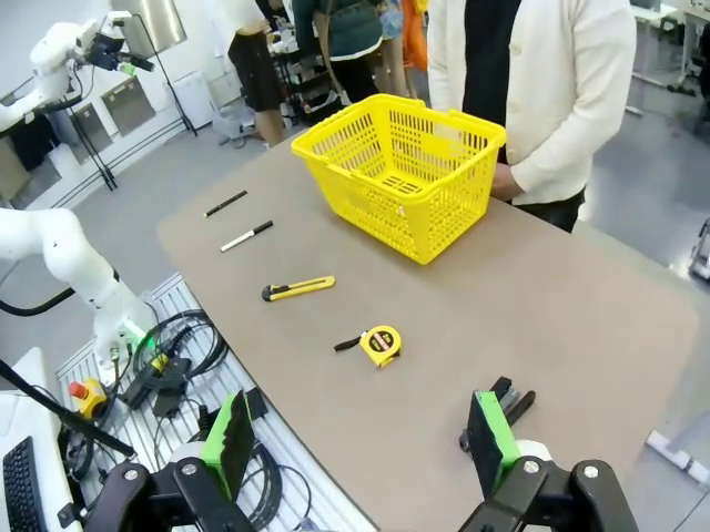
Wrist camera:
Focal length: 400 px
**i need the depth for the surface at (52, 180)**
Around 124.5 in.

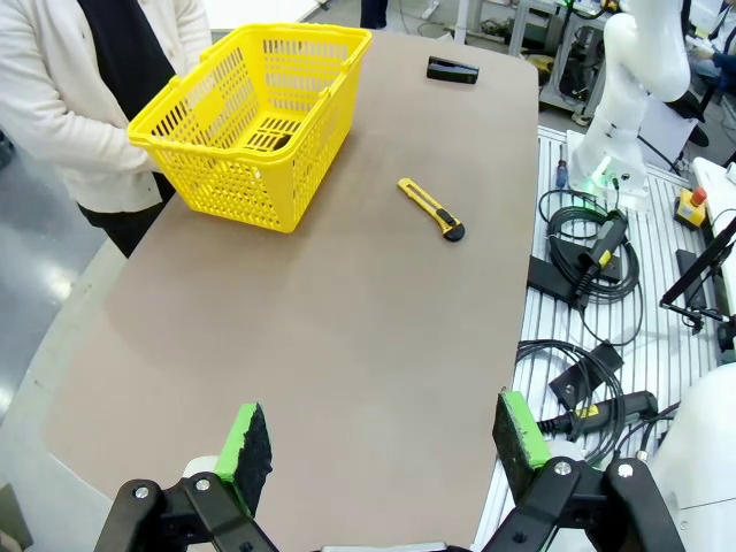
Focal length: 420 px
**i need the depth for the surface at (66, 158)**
Around 21.1 in.

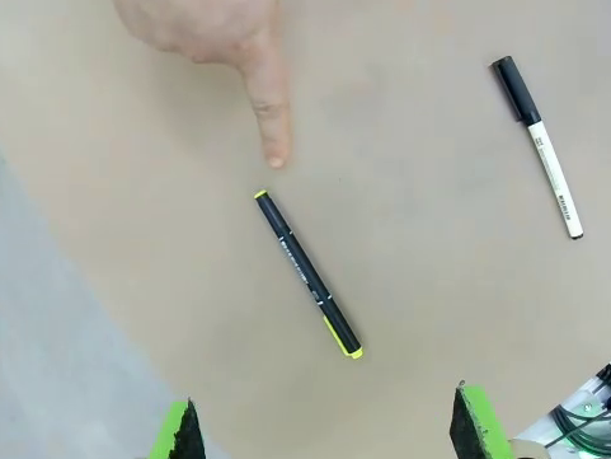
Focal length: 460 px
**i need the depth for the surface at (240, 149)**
Around 12.5 in.

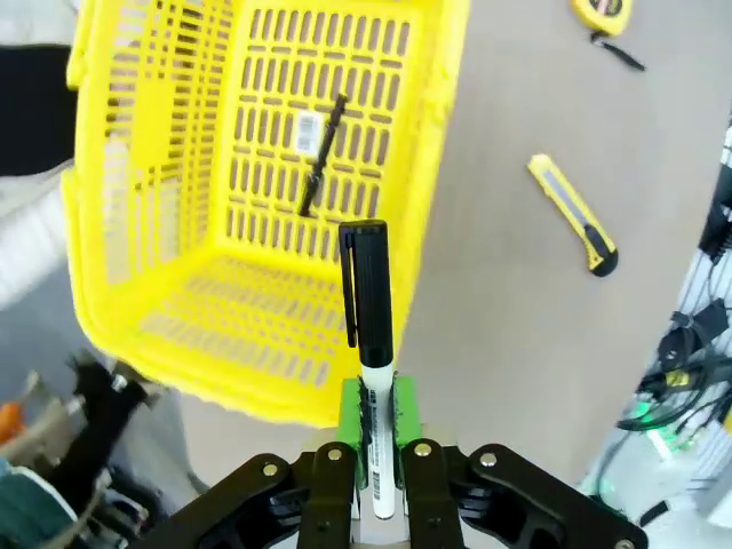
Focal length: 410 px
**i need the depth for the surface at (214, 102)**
Around 14.7 in.

